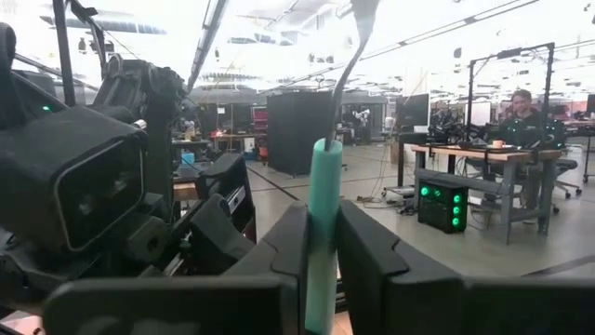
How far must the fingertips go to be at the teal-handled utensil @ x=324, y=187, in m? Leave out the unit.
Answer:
0.018
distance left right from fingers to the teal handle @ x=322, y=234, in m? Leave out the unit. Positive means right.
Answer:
-0.002
